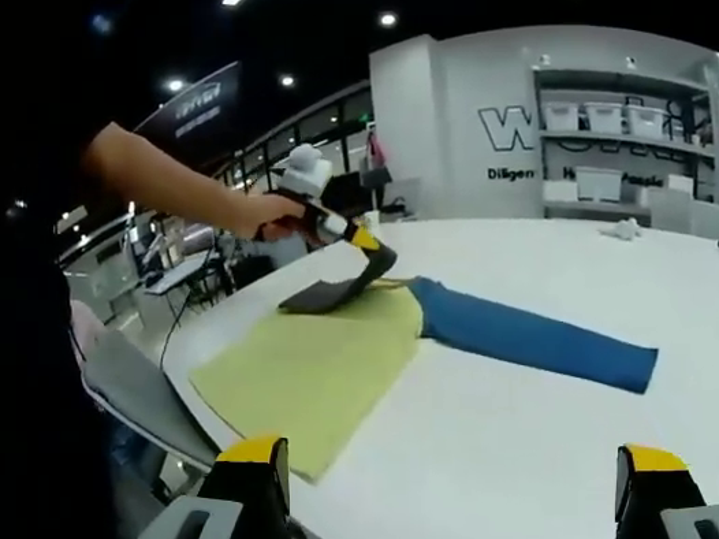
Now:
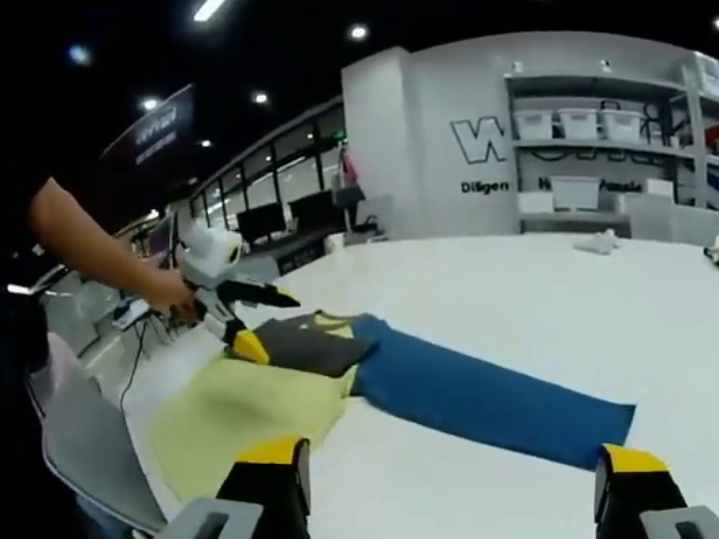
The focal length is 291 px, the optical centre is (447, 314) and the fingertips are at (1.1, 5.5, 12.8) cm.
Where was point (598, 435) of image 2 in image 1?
[629, 368]
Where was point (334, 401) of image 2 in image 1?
[404, 343]
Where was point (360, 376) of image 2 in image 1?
[428, 322]
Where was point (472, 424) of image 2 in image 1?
[529, 357]
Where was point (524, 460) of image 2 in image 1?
[573, 381]
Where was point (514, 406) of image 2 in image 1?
[561, 345]
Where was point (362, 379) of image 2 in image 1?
[432, 324]
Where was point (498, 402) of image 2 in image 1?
[548, 342]
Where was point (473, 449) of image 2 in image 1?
[533, 374]
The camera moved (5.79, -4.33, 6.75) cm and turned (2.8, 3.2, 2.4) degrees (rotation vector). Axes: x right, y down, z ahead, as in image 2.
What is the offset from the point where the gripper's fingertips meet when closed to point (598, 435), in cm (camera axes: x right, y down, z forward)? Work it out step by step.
Match in image 1: (629, 368)
Lens distortion: too large to triangulate
Estimated depth ≈ 22.3 cm
Right of the camera ≈ 13.8 cm
Down from the camera ≈ 11.1 cm
Offset = (right, down, depth) - fingertips = (13.8, 11.1, 22.3) - (1.1, 5.5, 12.8) = (12.7, 5.6, 9.5) cm
Would closing now pinch that exact spot? no
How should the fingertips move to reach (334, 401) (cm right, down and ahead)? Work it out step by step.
Match in image 1: (404, 343)
Lens distortion: too large to triangulate
Estimated depth ≈ 31.2 cm
Right of the camera ≈ -13.4 cm
Down from the camera ≈ 10.3 cm
Offset = (right, down, depth) - fingertips = (-13.4, 10.3, 31.2) - (1.1, 5.5, 12.8) = (-14.5, 4.8, 18.4) cm
Would closing now pinch that exact spot? no
